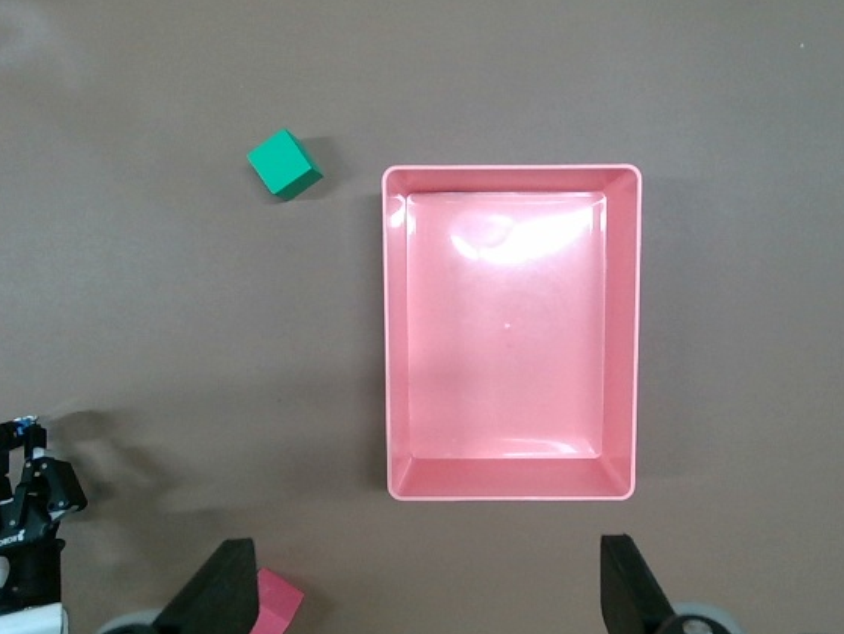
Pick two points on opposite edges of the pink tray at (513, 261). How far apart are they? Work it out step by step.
Actual size ≈ 32.4 cm
Edges: (511, 167), (514, 499)
Size in the image = √((514 - 511)² + (499 - 167)²) = 332 px
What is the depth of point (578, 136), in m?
0.627
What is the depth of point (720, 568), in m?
0.675
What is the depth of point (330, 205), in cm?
64.0
